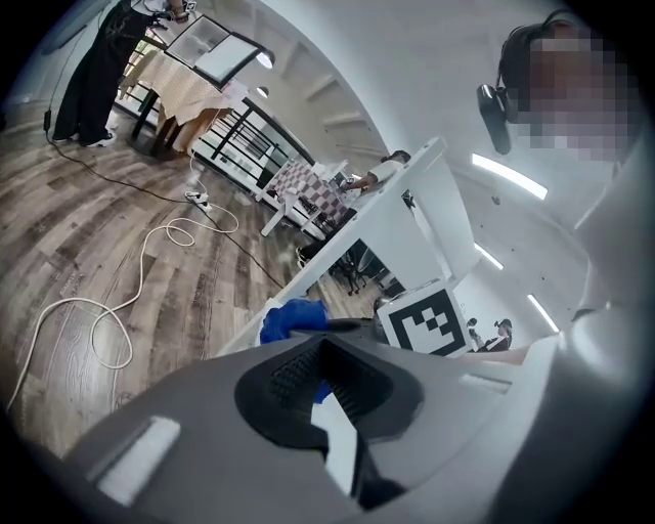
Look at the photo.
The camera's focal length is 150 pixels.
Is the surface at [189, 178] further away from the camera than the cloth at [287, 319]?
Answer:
Yep.
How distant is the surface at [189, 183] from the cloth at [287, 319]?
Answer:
59.3 inches.
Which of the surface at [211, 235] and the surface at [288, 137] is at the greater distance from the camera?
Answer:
The surface at [288, 137].
